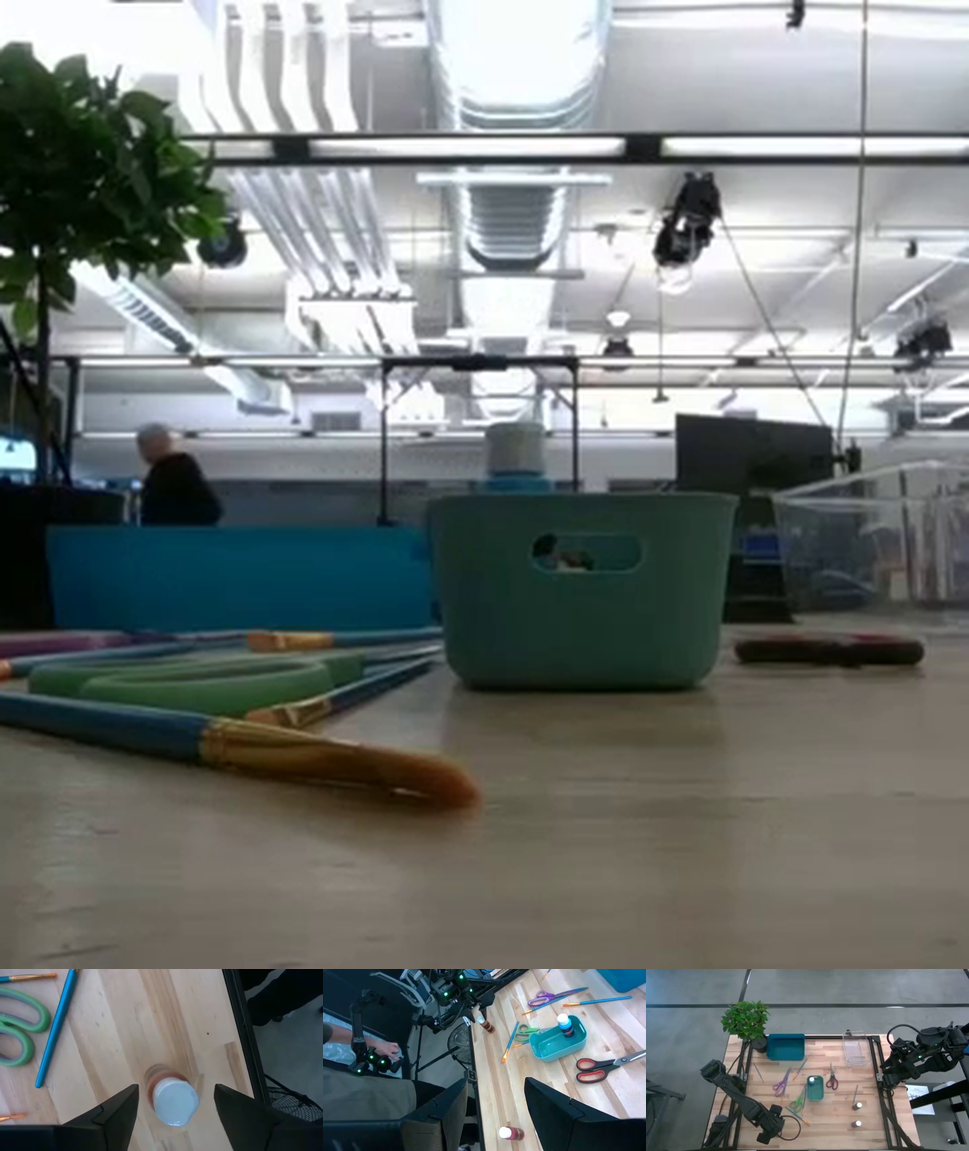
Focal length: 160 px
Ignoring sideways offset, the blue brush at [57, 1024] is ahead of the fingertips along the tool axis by 7.5 centimetres.
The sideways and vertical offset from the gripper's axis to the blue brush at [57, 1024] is 12.1 centimetres left and 3.4 centimetres up.
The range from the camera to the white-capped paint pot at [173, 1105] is 9.5 centimetres.
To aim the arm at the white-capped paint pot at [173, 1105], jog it 0.4 centimetres left and 0.1 centimetres down.
